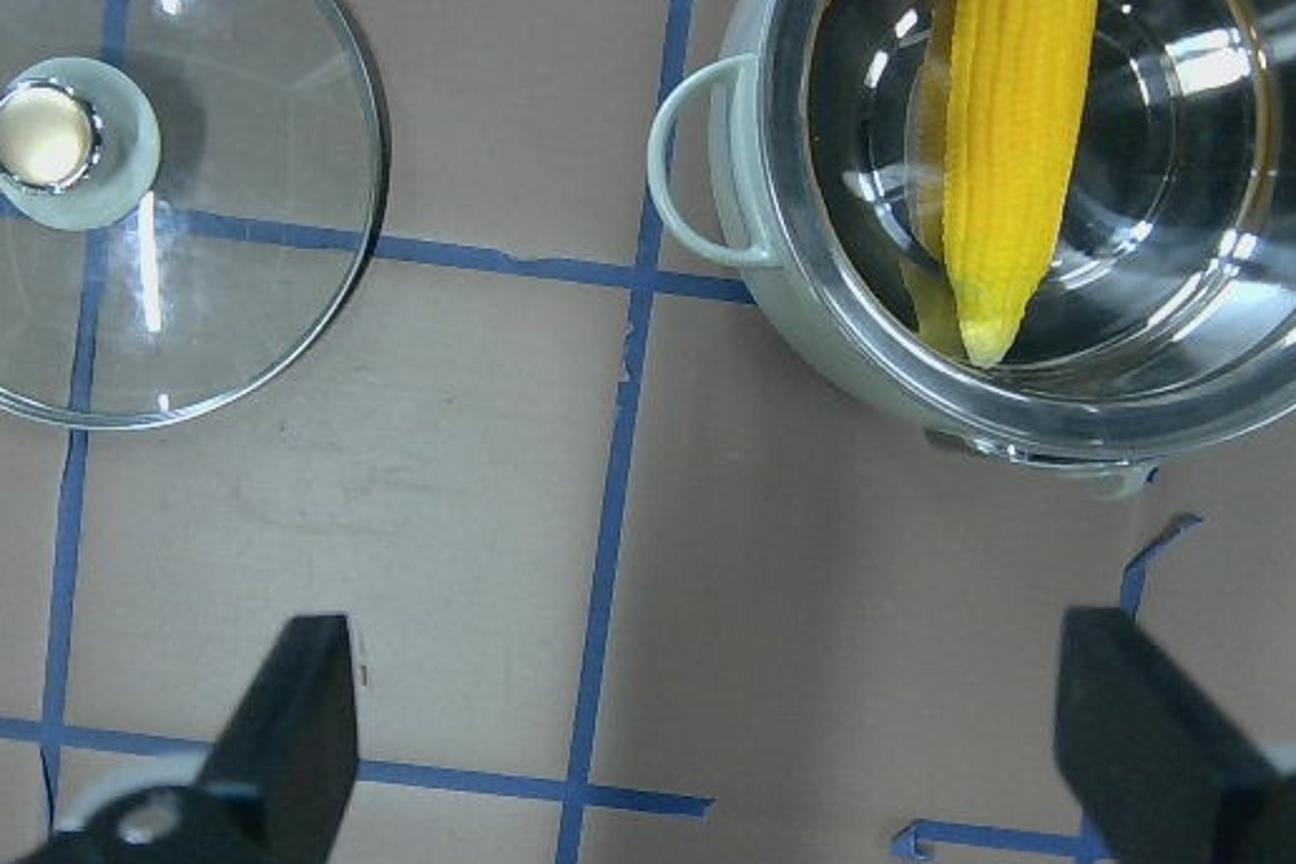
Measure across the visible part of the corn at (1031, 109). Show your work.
True span ~ 4.7 cm
Endpoints: (949, 100), (1081, 116)
Span in the image = sqrt((1081 - 949)**2 + (116 - 100)**2) = 133 px
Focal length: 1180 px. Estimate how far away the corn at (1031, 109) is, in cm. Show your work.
Distance = focal length * true span / span in the image = 1180 * 4.7 / 133 = 41.7 cm
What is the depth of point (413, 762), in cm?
53.4
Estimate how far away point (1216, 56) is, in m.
0.457
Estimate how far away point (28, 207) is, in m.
0.468
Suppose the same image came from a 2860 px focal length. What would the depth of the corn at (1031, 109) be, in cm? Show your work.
Distance = focal length * true span / span in the image = 2860 * 4.7 / 133 = 101.1 cm
